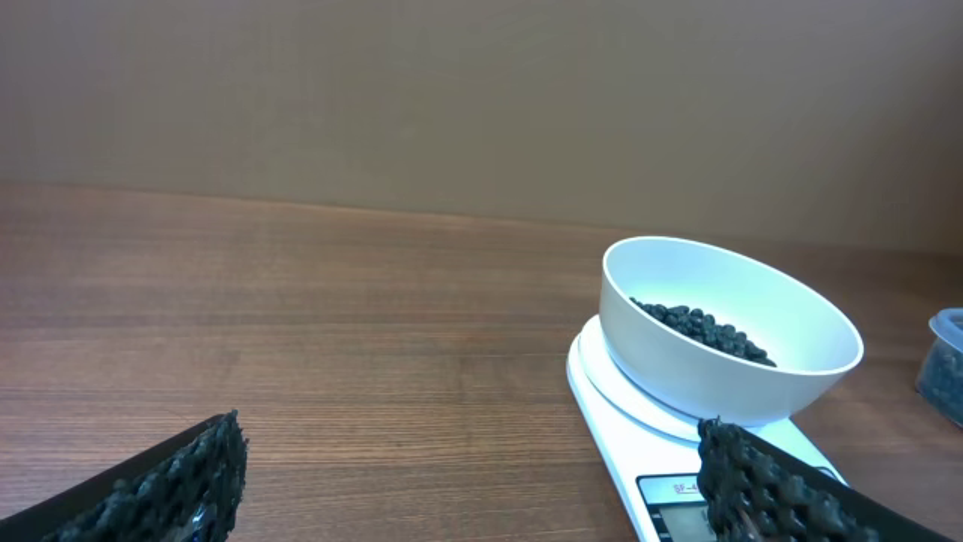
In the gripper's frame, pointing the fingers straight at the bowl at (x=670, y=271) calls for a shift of 16 centimetres to the right and 11 centimetres down.
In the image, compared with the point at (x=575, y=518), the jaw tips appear higher.
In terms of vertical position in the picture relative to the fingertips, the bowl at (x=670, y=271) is further up.
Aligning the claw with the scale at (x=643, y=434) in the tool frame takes 10 centimetres to the right and 16 centimetres down.
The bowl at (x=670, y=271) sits 35 centimetres from the gripper's fingertips.
